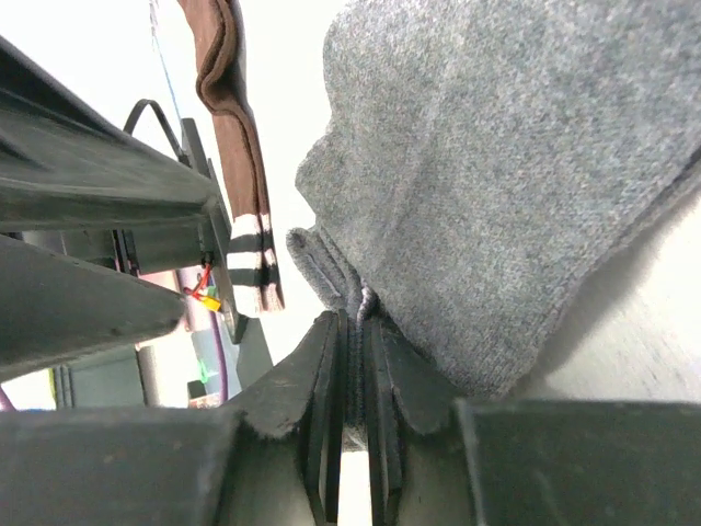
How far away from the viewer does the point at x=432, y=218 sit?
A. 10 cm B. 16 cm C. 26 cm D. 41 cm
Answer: A
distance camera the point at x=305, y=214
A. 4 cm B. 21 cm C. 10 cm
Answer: B
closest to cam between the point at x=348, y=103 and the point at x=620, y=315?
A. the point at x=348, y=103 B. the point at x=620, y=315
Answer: B
